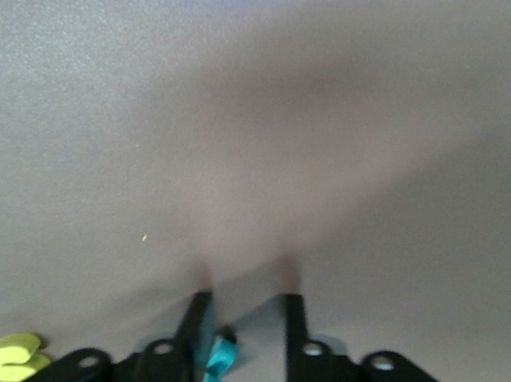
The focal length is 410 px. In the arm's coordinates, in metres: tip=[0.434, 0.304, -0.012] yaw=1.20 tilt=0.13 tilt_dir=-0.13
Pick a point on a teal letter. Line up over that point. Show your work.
Teal letter: at (216, 370)
Spot straight below the gripper: (251, 319)
Offset right in the picture ≈ -0.014 m
Offset up in the picture ≈ -0.015 m
Picture right, in the arm's axes = (cos(yaw), sin(yaw)) = (cos(1.20), sin(1.20)) = (0.362, 0.932)
Picture up, in the arm's axes = (-sin(yaw), cos(yaw)) = (-0.932, 0.362)
Move = offset right × picture right + offset up × picture up = -0.014 × (0.362, 0.932) + (-0.015) × (-0.932, 0.362) = (0.009, -0.018) m
Goal = tip + move = (0.434, 0.304) + (0.009, -0.018) = (0.443, 0.286) m
Distance to move = √(0.009² + (-0.018)²) = 0.02012 m
Lined up before moving (within 0.02 m)? 0.02012 ≥ 0.02, so no
